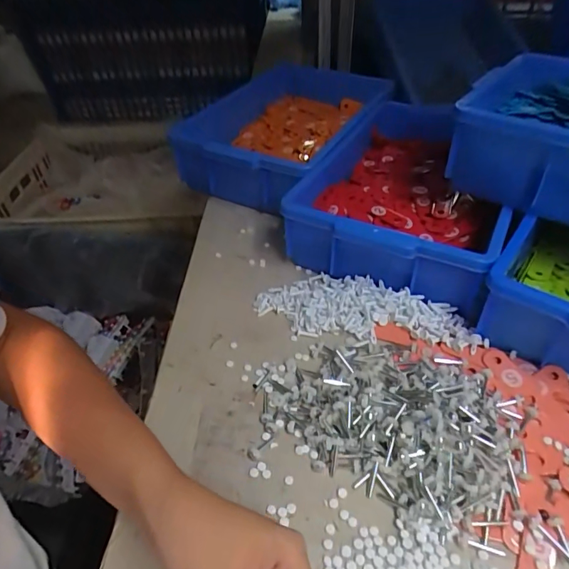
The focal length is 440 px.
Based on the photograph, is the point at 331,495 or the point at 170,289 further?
the point at 170,289

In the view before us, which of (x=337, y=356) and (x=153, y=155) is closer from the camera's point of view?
(x=337, y=356)

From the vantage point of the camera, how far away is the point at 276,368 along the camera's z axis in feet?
1.474

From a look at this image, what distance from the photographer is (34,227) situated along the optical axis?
1.129m

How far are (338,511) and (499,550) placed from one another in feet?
0.397

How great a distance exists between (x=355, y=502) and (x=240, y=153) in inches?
17.02

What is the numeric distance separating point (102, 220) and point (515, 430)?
1063 mm

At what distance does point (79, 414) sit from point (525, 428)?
378mm

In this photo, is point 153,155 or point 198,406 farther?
point 153,155

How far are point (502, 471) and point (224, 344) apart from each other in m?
0.284

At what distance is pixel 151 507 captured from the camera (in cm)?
27.9

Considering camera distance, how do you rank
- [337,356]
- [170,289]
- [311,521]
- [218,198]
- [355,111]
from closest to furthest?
[311,521] < [337,356] < [218,198] < [355,111] < [170,289]

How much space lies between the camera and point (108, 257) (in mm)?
1098

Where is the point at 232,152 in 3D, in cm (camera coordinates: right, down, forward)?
(-6.9, -17.6, 58.7)

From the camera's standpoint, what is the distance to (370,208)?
1.853 feet

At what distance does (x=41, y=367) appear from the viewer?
0.371 meters

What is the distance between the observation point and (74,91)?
148.9 cm

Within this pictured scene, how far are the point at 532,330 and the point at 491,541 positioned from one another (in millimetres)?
191

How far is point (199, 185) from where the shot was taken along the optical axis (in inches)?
26.12

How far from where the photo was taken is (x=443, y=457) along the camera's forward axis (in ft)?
1.170

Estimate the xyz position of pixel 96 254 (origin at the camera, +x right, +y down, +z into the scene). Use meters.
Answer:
(-0.473, -0.076, 1.100)

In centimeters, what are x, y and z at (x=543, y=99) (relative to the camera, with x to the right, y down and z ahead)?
(33.6, -23.9, 56.8)

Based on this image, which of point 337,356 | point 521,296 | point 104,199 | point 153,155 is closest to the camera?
point 521,296
